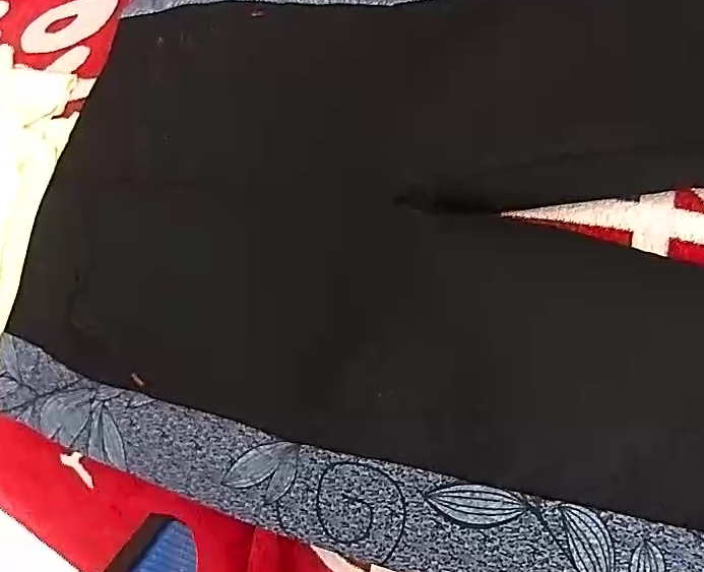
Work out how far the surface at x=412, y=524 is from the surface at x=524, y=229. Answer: 154 millimetres.
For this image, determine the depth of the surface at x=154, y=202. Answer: 385 millimetres.
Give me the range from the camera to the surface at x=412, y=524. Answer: 288 millimetres.
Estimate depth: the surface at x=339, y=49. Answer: 382 millimetres.
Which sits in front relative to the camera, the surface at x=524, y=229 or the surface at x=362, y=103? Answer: The surface at x=524, y=229.
